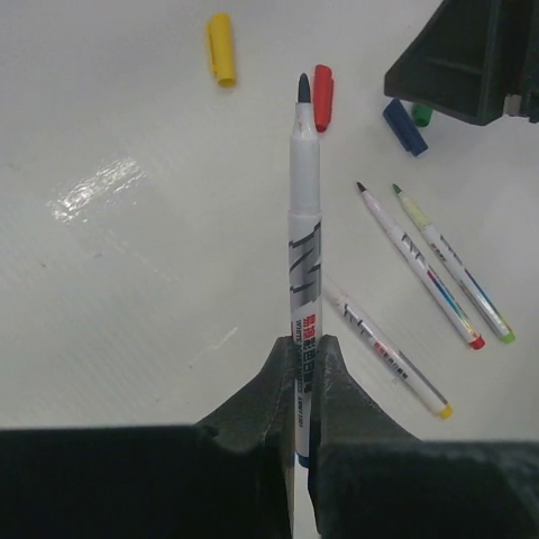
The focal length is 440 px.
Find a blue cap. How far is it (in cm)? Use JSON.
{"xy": [396, 115], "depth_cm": 29.3}
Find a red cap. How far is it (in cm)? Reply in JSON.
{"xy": [323, 75], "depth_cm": 27.3}
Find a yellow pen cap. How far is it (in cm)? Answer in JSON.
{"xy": [219, 36], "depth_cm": 25.0}
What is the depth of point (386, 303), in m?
0.273
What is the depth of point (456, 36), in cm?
21.3
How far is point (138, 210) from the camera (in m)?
0.224
